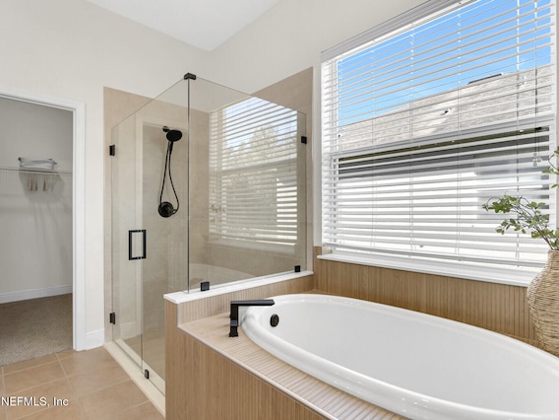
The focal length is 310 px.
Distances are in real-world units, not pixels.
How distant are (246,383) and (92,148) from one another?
242 centimetres

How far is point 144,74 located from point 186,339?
101 inches

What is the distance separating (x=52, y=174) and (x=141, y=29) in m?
2.49

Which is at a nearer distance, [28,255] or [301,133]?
[301,133]

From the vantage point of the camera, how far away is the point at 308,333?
5.95ft

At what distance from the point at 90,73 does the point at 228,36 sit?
4.28ft

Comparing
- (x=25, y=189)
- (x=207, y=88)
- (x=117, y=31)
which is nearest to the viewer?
(x=207, y=88)

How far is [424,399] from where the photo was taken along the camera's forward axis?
0.84 metres

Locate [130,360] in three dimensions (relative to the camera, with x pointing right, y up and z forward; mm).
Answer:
(-1175, -1183, 2467)

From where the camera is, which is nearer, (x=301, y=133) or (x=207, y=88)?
(x=207, y=88)

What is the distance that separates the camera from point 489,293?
1.47 metres

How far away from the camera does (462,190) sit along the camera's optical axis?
1622 mm

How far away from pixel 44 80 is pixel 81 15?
0.65m

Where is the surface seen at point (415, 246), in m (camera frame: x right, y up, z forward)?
(0.77, -0.21, 1.79)

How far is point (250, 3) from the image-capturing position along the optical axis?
2580 mm

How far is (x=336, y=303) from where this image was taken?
1.82 metres

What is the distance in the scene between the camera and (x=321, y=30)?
7.31ft

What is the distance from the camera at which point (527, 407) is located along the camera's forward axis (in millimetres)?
1097

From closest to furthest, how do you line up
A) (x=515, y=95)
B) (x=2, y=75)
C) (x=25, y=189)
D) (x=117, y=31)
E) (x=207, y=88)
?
1. (x=515, y=95)
2. (x=207, y=88)
3. (x=2, y=75)
4. (x=117, y=31)
5. (x=25, y=189)

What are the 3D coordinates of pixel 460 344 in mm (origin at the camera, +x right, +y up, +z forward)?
(784, -583, 1374)

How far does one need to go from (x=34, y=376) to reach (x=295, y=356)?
7.05ft

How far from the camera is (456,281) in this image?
158 centimetres

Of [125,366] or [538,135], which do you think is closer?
[538,135]
